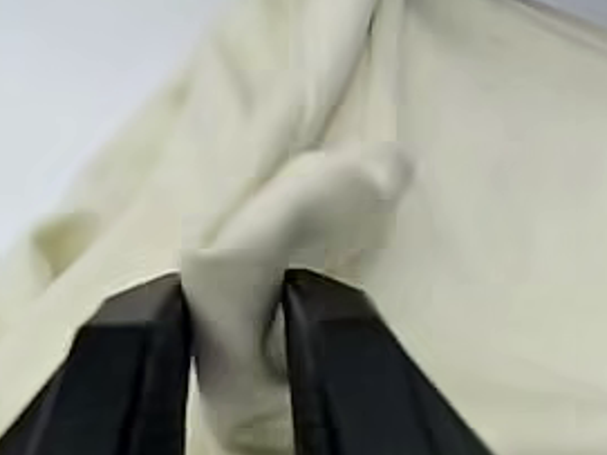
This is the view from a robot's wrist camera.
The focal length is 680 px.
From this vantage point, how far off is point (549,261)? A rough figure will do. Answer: About 8 in
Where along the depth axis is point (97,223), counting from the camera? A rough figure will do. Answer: About 7 in
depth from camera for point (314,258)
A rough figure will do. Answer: About 4 in
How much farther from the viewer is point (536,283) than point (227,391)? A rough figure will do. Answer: About 4 in
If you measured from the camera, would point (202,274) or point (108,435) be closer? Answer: Point (108,435)
